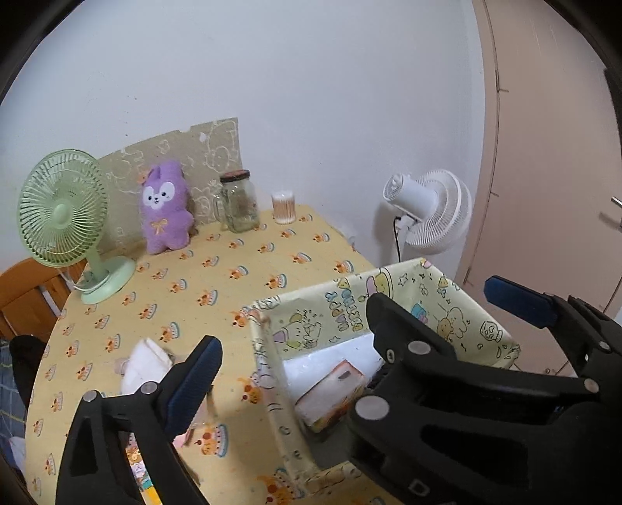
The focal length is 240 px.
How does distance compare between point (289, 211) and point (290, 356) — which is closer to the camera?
point (290, 356)

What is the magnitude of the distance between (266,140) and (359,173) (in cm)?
32.1

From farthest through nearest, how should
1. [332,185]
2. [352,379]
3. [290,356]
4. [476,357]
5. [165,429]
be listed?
1. [332,185]
2. [290,356]
3. [476,357]
4. [352,379]
5. [165,429]

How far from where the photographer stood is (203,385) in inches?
3.41

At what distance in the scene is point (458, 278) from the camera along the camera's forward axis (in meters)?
1.210

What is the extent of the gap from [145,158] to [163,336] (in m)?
0.475

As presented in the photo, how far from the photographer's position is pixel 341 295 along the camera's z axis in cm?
22.7

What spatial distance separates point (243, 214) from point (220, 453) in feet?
1.599

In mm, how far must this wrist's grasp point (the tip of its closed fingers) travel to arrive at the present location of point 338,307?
104

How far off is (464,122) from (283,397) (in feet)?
3.851

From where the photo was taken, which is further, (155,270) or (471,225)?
(471,225)

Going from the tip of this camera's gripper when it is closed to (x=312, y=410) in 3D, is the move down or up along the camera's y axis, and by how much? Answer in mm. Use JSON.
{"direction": "down", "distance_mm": 60}

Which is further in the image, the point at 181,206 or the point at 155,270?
the point at 181,206

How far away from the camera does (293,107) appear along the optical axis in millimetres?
540

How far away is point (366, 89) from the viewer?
56.8 cm

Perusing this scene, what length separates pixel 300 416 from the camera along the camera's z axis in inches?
5.53

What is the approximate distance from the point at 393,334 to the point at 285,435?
89 millimetres

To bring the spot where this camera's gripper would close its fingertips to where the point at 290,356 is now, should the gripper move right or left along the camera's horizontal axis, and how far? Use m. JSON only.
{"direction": "left", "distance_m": 0.025}

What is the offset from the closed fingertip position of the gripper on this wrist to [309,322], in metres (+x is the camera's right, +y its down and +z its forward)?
(-0.004, 0.015, 0.099)

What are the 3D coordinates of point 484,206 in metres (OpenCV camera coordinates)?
(0.827, -0.314, 0.911)

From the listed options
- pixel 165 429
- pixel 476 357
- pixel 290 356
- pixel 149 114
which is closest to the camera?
pixel 165 429

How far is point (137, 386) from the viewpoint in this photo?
189 millimetres

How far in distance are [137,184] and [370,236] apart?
0.802 meters

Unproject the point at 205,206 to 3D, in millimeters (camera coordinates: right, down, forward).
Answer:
(-301, -182, 598)

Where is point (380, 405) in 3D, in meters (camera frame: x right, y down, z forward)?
(0.015, 0.030, 0.046)

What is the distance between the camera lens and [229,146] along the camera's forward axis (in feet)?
1.774

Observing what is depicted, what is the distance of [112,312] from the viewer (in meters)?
0.332
